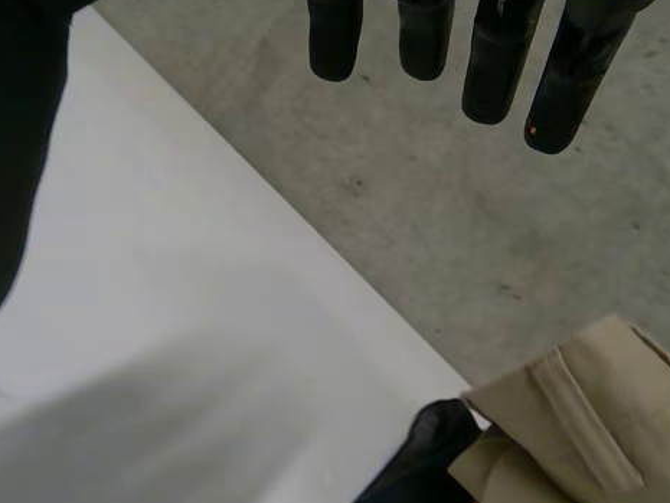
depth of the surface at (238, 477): 26.8 centimetres
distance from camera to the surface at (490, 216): 63.5 centimetres
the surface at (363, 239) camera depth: 67.7 centimetres
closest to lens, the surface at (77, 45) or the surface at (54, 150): The surface at (54, 150)
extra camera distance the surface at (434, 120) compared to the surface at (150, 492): 41.4 centimetres
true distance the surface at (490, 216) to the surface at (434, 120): 12.3 centimetres
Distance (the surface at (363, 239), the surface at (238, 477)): 43.5 centimetres
